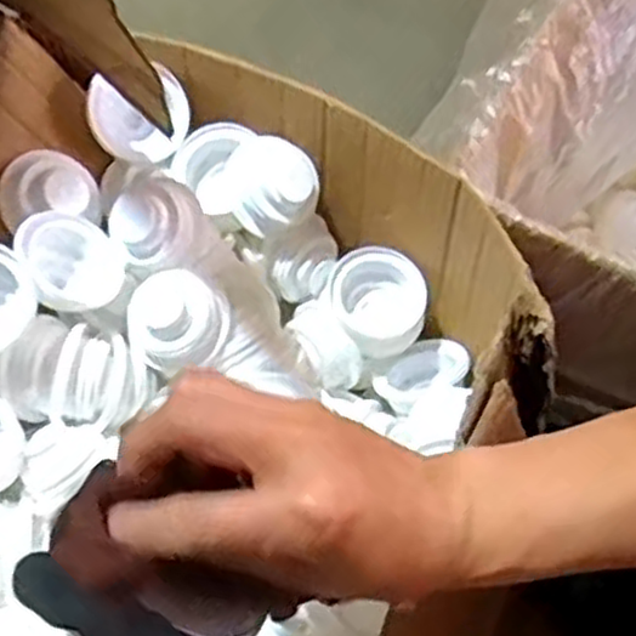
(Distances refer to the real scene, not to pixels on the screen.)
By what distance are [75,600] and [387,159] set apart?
0.411 metres

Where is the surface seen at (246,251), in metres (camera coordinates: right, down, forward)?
(-0.053, -0.049, 0.675)

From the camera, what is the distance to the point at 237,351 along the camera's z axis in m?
0.612

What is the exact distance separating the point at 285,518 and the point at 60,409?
366 millimetres

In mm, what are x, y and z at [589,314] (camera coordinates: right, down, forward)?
(189, -1, 607)

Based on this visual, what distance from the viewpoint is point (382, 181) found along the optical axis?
2.087 feet

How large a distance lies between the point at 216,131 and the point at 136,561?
452mm

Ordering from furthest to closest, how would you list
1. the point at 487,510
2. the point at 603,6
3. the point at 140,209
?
1. the point at 603,6
2. the point at 140,209
3. the point at 487,510

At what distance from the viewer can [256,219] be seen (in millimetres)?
647

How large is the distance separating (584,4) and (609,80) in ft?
0.196

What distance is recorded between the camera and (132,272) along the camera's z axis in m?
0.641

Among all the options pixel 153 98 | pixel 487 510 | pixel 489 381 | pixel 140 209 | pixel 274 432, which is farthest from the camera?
pixel 140 209

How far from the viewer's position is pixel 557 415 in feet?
2.262

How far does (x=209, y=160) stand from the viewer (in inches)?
27.12

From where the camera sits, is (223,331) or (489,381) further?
(223,331)

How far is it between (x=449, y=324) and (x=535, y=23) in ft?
0.758

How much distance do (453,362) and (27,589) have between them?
1.435ft

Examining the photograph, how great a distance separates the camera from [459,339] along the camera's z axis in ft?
2.165

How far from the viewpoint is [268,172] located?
63.2 centimetres

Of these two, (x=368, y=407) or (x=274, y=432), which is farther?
(x=368, y=407)

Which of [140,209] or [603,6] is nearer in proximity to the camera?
[140,209]

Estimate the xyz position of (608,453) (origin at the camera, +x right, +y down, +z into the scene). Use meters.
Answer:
(0.113, 0.053, 0.334)

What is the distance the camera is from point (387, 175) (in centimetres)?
62.8
